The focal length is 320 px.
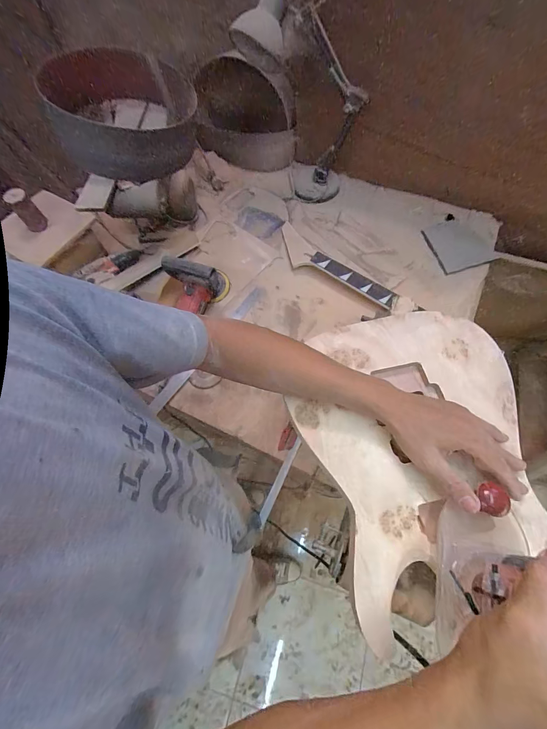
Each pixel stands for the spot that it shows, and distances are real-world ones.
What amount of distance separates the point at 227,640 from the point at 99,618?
494mm

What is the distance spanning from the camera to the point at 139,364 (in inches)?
12.47

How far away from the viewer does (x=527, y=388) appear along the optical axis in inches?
57.39

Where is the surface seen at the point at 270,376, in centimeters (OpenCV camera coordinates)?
(-0.3, 1.5, 39.4)

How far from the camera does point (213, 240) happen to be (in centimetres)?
93.1

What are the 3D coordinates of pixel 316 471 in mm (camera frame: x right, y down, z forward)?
(89, 223, 671)

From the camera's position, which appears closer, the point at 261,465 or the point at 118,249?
the point at 118,249

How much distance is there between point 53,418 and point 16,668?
5.06 inches

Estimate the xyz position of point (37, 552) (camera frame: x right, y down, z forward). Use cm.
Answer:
(-13.4, 10.7, 18.4)

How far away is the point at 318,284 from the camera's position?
33.28 inches

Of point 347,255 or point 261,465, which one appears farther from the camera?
point 261,465

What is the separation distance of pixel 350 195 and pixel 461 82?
0.35m

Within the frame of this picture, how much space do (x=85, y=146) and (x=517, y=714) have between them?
3.079 ft

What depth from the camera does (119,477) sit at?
0.841 ft

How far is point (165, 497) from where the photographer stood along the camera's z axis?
0.32 metres

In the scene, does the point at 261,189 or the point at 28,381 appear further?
the point at 261,189

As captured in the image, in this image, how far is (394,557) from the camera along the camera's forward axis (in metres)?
0.35

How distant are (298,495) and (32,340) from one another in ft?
4.09

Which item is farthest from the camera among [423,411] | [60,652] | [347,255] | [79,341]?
[347,255]

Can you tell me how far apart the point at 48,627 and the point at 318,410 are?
318mm

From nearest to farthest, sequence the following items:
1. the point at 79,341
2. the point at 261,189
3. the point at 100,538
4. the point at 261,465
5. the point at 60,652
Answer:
the point at 60,652 → the point at 100,538 → the point at 79,341 → the point at 261,189 → the point at 261,465

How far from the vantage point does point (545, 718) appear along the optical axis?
0.618ft

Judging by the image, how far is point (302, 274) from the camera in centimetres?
86.0
